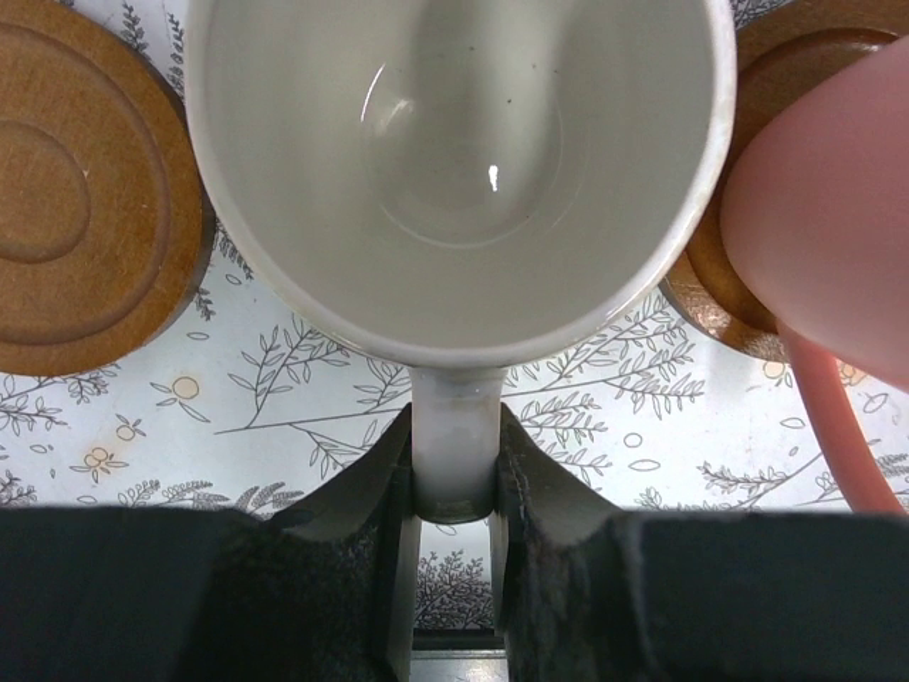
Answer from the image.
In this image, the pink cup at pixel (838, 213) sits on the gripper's right.
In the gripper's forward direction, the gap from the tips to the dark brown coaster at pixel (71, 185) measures 6.0 centimeters.
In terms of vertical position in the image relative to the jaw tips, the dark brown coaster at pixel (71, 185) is further up.
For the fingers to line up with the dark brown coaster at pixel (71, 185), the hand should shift 11.5 centimeters left.
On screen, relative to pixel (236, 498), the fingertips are higher.
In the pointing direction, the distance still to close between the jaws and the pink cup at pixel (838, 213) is 0.6 centimeters.
